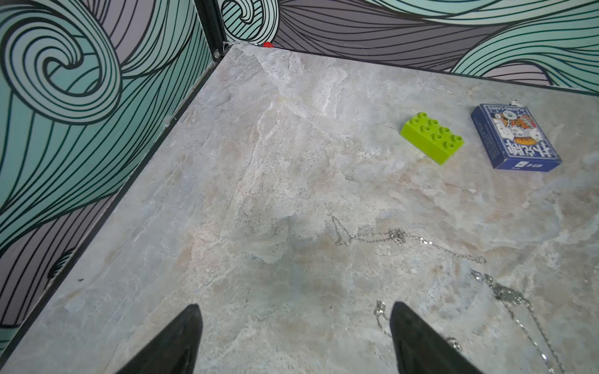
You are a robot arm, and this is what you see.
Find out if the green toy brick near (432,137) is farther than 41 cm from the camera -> No.
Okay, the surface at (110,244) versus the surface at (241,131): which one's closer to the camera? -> The surface at (110,244).
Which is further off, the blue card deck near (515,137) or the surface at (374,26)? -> The surface at (374,26).
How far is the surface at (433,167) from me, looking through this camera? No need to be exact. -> 26 cm.
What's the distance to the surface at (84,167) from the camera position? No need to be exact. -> 25 cm.
